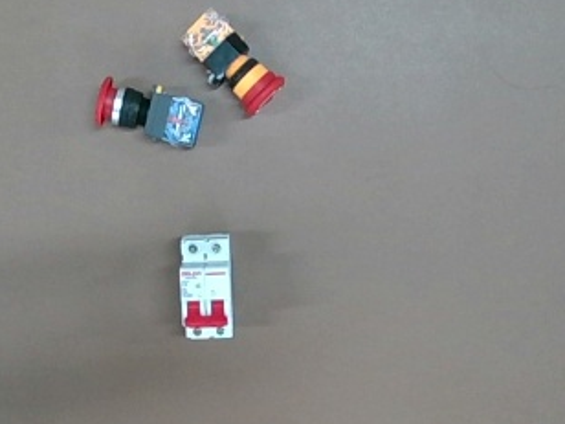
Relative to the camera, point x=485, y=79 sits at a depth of 56.3 cm.
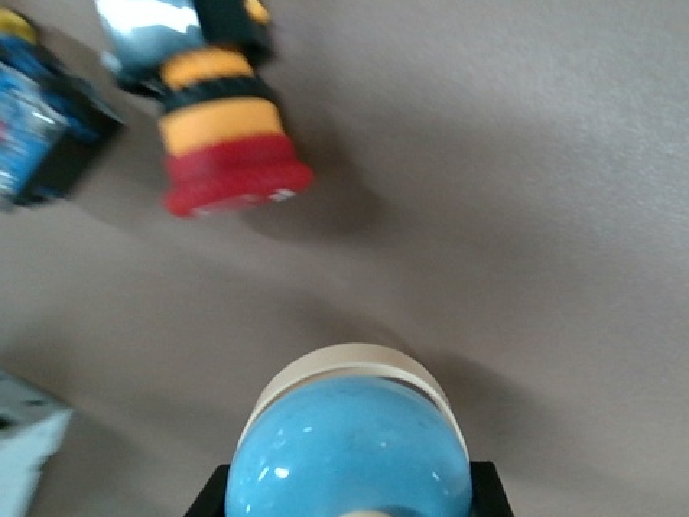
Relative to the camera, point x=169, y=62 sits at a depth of 13.9 cm.
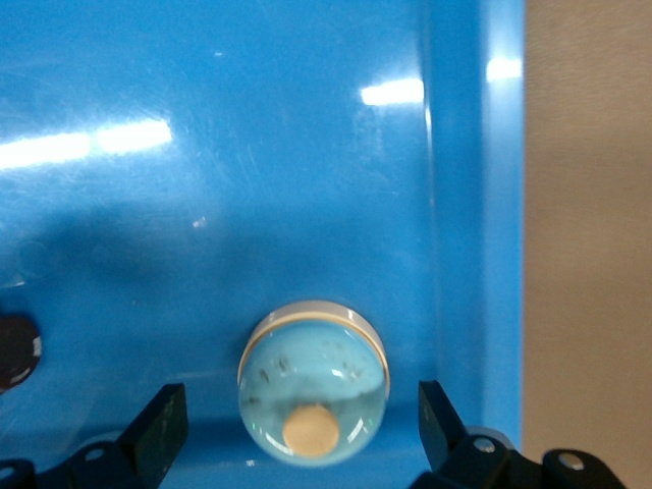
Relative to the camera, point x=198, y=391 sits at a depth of 17.9 cm.
